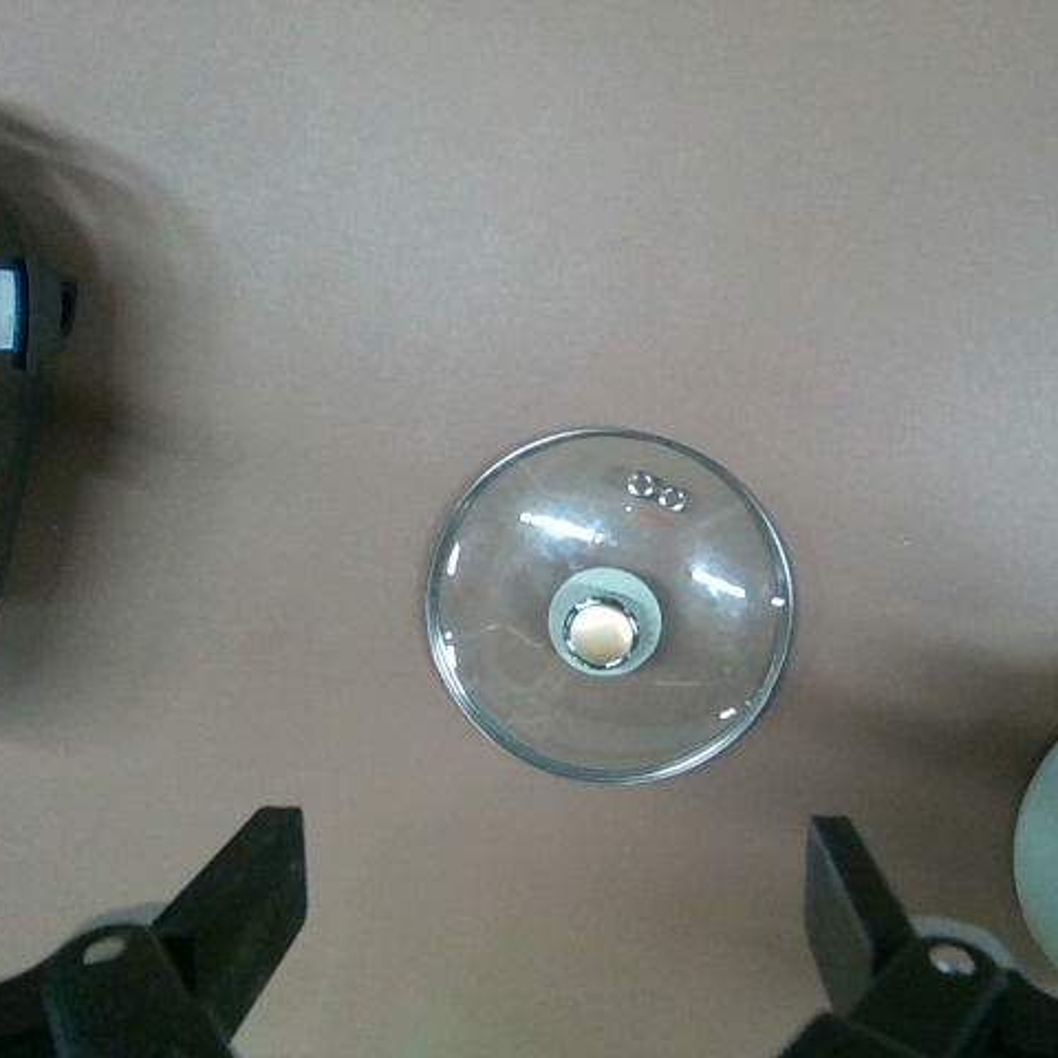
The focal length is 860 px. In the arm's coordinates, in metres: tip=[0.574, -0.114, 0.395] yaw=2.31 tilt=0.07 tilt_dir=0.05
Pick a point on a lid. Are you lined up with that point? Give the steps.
Lid: pixel (611, 596)
Going straight down, the gripper lands at: (624, 545)
Offset right in the picture ≈ -0.008 m
Offset up in the picture ≈ -0.027 m
Picture right, in the arm's axes = (cos(yaw), sin(yaw)) = (cos(2.31), sin(2.31)) = (-0.674, 0.739)
Picture up, in the arm's axes = (-sin(yaw), cos(yaw)) = (-0.739, -0.674)
Move = offset right * picture right + offset up * picture up = -0.008 * (-0.674, 0.739) + (-0.027) * (-0.739, -0.674) = (0.025, 0.012) m
Target = tip + move = (0.574, -0.114) + (0.025, 0.012) = (0.599, -0.102) m
Length of the move = sqrt(0.025^2 + 0.012^2) = 0.028 m
Lined up (within 0.02 m)? 0.028 >= 0.02, so no
